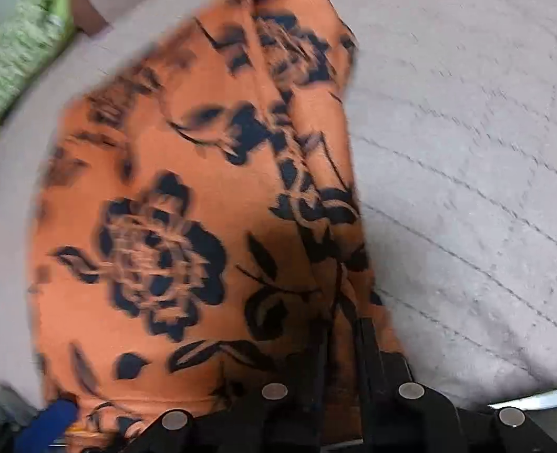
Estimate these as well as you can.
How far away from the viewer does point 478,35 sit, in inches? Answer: 6.3in
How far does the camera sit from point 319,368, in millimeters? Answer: 84mm
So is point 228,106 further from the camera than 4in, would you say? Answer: yes
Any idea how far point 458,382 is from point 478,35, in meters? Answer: 0.211m
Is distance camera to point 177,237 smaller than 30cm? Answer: yes
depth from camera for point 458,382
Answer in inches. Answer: 4.1in
